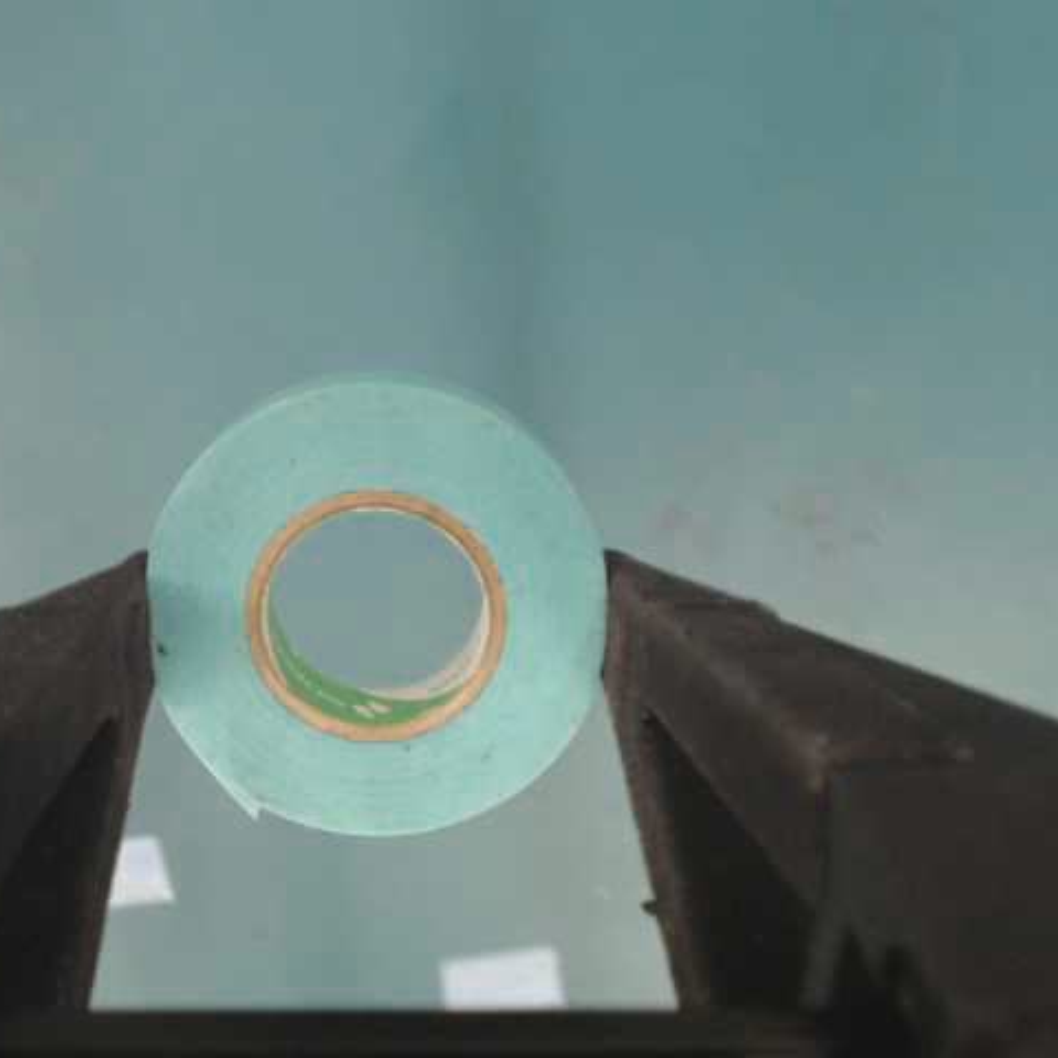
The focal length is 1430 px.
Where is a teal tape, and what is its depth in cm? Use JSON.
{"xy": [329, 439], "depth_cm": 15.5}
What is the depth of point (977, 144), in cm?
29.2
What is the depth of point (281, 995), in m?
0.362
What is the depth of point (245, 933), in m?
0.356
